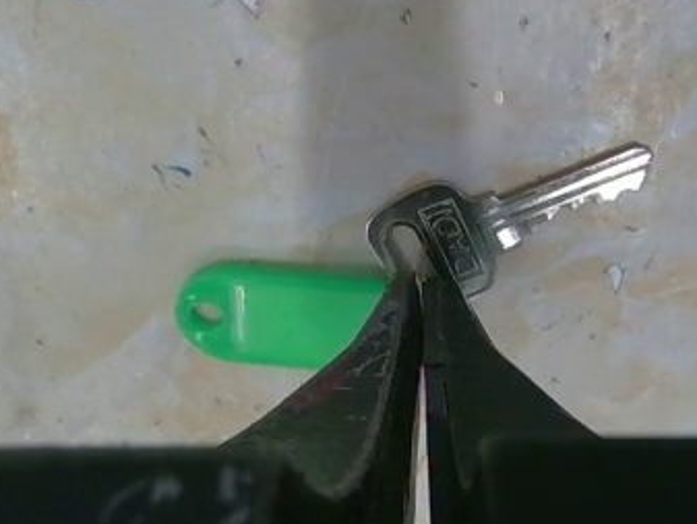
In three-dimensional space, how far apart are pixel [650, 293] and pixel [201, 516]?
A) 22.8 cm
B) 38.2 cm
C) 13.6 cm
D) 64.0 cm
C
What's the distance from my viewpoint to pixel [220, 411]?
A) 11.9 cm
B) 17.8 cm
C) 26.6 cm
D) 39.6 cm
B
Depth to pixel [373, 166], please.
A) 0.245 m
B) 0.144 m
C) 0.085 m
B
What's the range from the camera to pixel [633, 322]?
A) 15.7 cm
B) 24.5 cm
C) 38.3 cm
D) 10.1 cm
A
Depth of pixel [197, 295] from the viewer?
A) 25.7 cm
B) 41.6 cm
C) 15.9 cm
C
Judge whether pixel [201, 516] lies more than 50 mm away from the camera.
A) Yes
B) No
B
